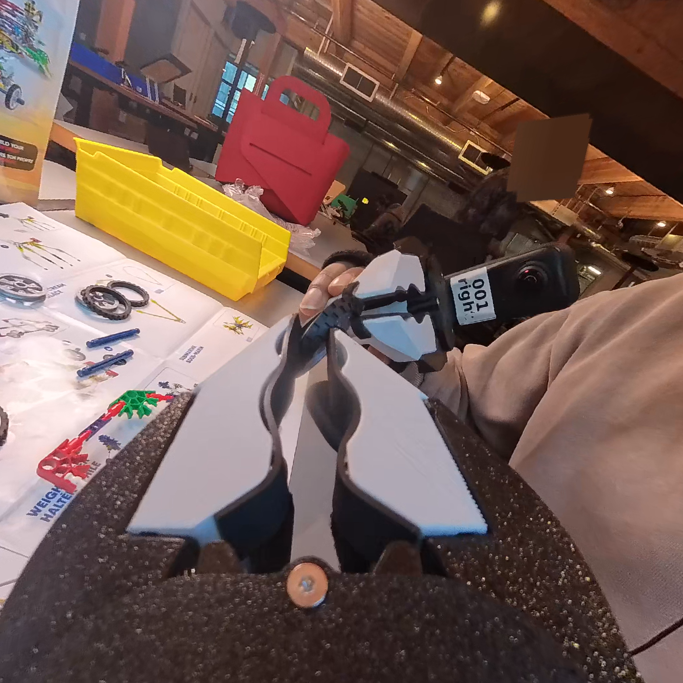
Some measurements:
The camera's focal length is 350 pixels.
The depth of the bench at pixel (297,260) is 73.4 cm.
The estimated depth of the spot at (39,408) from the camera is 21.8 cm.
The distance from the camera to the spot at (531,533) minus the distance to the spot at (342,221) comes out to -376.0 cm.
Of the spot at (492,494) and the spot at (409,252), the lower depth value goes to the spot at (492,494).
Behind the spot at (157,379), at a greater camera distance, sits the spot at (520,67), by 321.7 cm.
